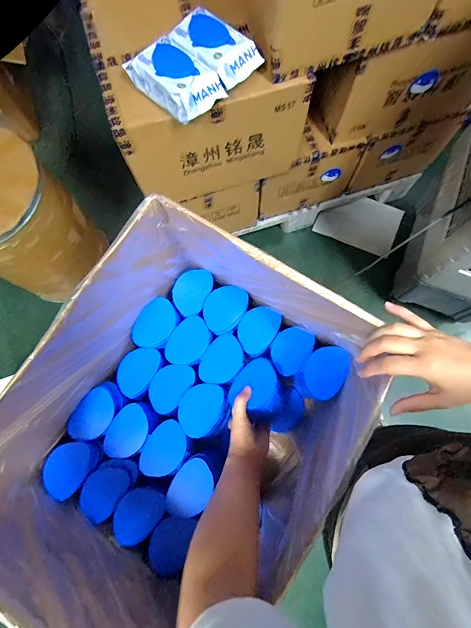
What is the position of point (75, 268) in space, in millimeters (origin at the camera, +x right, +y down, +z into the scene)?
(-645, -182, 1274)

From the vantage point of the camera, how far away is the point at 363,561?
8.06 inches

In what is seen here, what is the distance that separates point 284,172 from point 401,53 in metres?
0.41

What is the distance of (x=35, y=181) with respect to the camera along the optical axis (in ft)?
3.00

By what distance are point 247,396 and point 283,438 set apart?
165 millimetres

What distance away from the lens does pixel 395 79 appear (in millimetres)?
878

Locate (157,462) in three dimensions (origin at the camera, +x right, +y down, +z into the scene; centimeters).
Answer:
(-13.0, 25.1, 51.6)

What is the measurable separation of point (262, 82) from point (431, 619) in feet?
2.99

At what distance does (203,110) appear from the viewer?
68.4 cm

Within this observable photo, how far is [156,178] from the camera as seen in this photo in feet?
2.87

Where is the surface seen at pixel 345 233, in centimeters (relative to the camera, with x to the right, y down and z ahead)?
(56.5, -40.5, 159.6)

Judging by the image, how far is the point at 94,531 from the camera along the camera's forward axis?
48.2cm

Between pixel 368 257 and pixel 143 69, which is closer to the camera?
pixel 143 69

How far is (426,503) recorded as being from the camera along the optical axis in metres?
0.20

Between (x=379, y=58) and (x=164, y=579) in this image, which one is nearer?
(x=164, y=579)

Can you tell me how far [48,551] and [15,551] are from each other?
3.9 cm

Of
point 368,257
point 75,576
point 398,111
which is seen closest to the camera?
point 75,576

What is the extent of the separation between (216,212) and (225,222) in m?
0.07

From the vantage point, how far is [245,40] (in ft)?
2.21

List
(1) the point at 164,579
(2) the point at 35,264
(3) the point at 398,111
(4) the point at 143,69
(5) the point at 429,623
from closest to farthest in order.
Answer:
1. (5) the point at 429,623
2. (1) the point at 164,579
3. (4) the point at 143,69
4. (3) the point at 398,111
5. (2) the point at 35,264

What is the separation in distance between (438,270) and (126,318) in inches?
36.65

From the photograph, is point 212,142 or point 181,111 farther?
point 212,142

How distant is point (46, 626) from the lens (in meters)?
0.32
